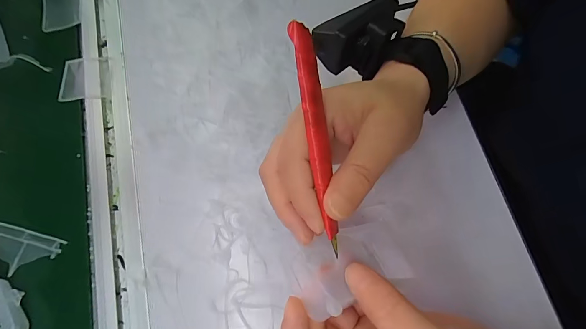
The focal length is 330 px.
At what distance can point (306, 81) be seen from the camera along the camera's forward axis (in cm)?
15.6

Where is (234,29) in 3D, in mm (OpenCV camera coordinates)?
(-58, -134, 330)

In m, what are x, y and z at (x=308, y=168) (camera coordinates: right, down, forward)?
(0.008, 0.002, 0.168)

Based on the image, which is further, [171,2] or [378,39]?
[171,2]

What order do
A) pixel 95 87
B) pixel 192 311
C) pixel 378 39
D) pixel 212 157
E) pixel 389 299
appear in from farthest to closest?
1. pixel 95 87
2. pixel 212 157
3. pixel 192 311
4. pixel 378 39
5. pixel 389 299

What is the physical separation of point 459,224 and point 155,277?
0.817 ft

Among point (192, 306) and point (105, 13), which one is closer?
point (192, 306)

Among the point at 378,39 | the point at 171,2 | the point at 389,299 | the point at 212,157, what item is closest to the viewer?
the point at 389,299

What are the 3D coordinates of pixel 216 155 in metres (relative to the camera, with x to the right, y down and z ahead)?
(-0.066, -0.007, 0.288)

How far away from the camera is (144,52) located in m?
0.330

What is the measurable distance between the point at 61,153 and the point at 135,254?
0.223 metres

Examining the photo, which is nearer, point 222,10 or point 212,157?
point 212,157

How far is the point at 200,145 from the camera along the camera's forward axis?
29.2cm

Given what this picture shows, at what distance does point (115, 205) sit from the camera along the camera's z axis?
0.291 metres

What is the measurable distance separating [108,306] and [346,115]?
24.0 centimetres

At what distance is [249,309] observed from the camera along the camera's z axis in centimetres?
25.4

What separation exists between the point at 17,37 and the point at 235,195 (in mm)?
295

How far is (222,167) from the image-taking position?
0.933 feet

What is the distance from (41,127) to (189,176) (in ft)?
0.764

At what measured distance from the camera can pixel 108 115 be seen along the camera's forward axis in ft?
1.037

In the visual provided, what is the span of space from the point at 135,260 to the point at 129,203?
1.96 inches

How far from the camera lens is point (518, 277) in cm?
25.1

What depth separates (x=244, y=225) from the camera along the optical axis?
27.2 centimetres
